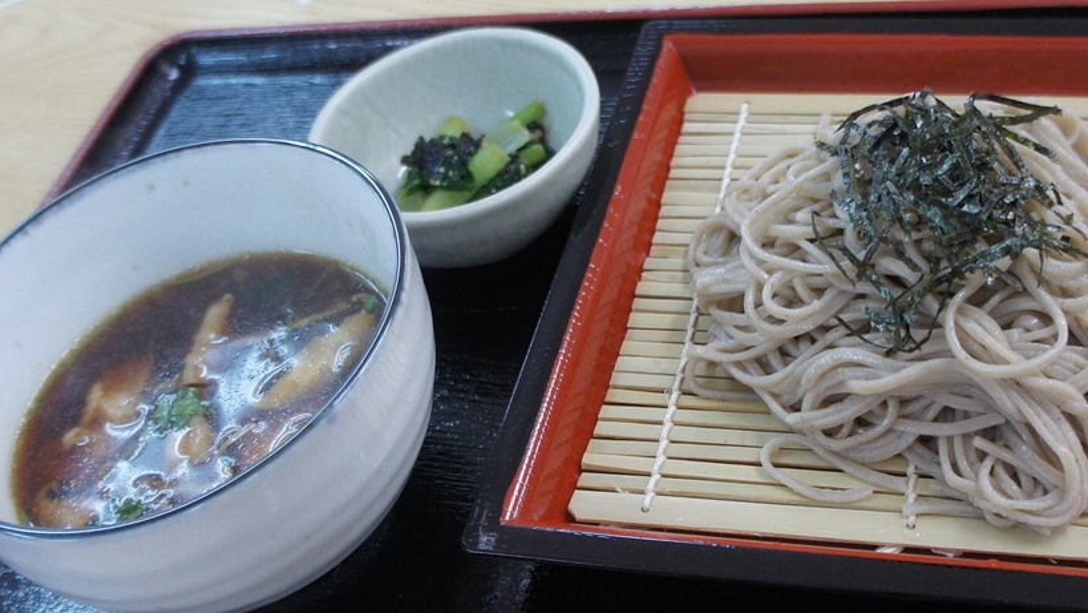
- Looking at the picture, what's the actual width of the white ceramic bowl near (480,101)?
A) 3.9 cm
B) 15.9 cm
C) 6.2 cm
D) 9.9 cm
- D)
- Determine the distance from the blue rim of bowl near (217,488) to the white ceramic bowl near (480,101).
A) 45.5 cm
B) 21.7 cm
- B)
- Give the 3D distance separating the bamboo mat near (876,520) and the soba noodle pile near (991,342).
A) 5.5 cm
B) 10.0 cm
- A)
